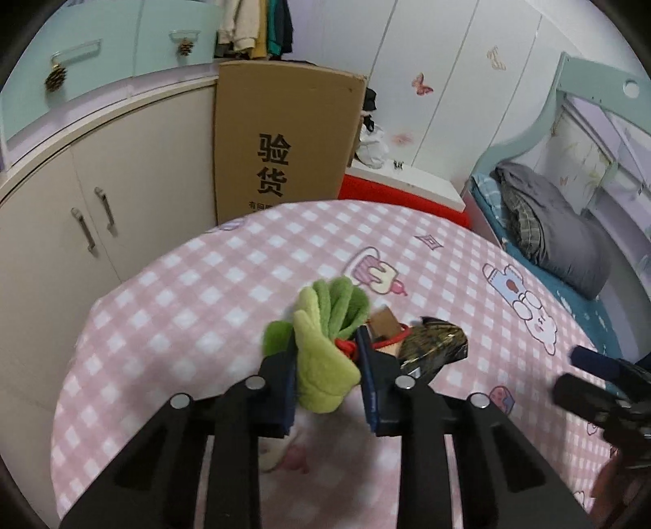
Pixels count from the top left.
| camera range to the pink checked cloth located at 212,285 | 15.8 cm |
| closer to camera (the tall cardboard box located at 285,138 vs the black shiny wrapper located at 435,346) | the black shiny wrapper |
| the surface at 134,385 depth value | 9.9 cm |
